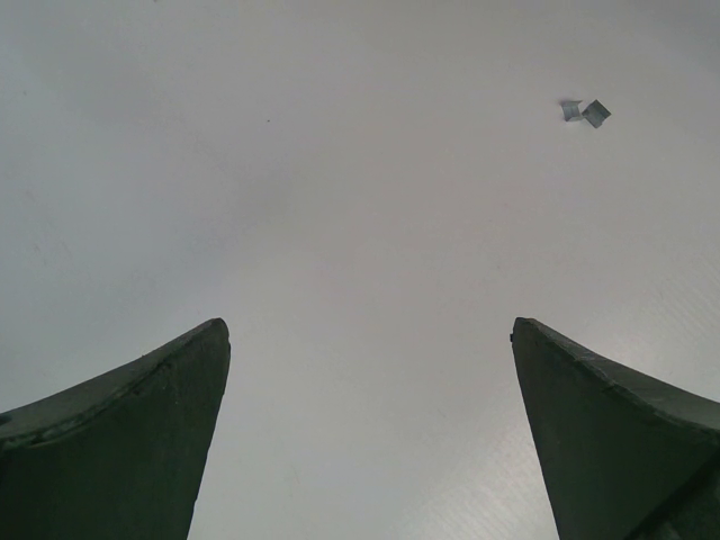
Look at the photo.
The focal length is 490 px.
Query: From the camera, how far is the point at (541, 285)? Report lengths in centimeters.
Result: 33.2 cm
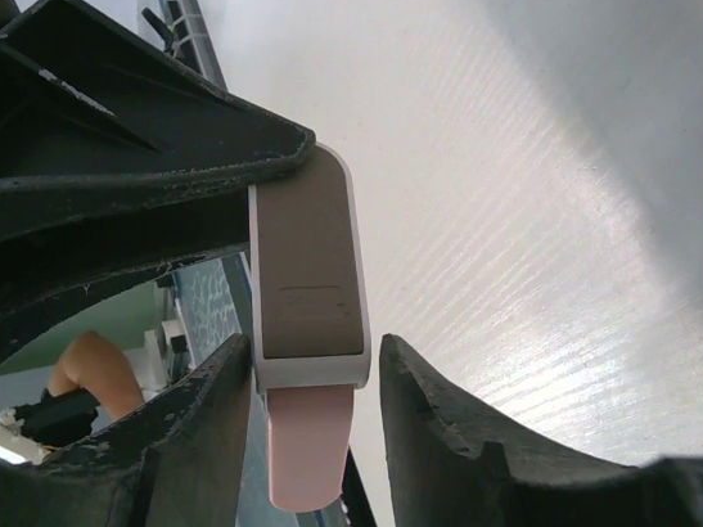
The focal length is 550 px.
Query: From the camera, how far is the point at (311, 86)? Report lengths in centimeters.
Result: 30.5 cm
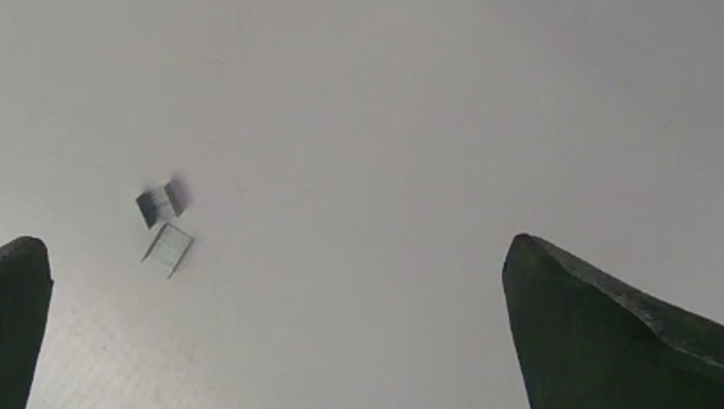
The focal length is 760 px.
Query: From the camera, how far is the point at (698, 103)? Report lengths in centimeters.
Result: 28.8 cm
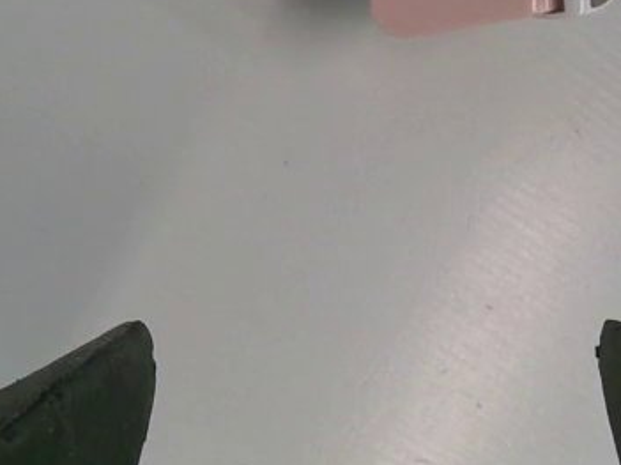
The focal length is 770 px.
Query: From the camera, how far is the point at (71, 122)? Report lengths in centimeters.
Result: 25.5 cm
